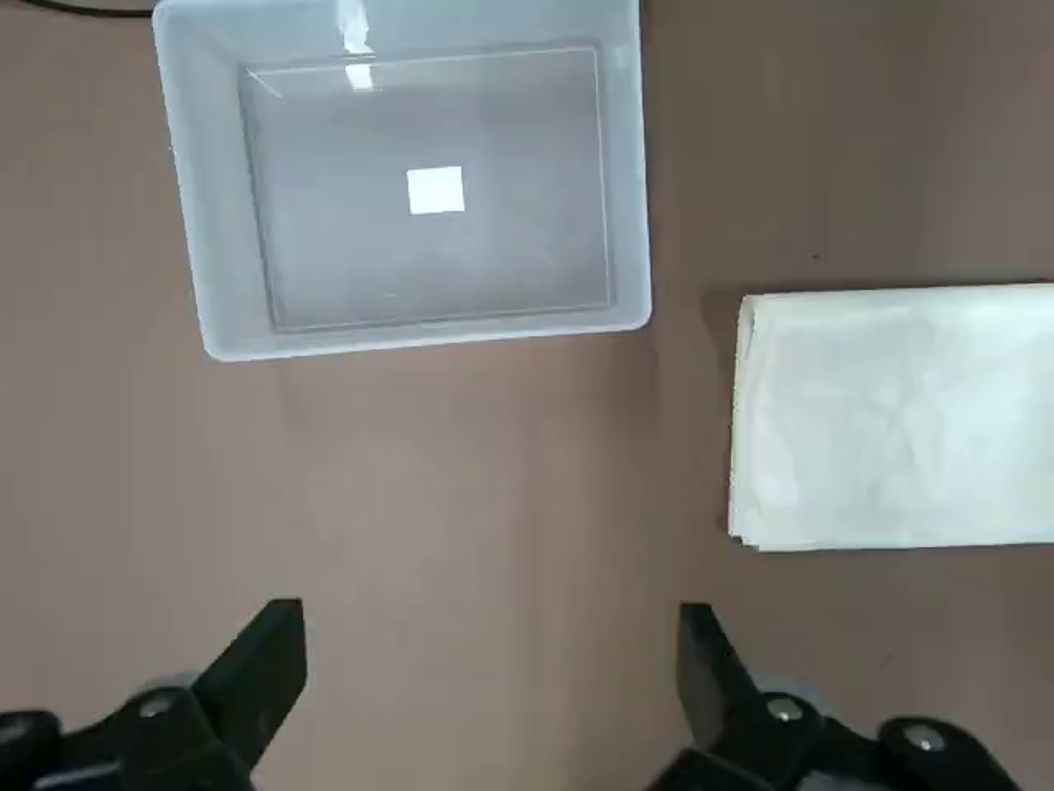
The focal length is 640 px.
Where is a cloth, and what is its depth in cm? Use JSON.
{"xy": [895, 416], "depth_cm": 56.3}
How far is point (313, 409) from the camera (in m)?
0.564
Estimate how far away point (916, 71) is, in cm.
52.5
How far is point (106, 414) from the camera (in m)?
0.561
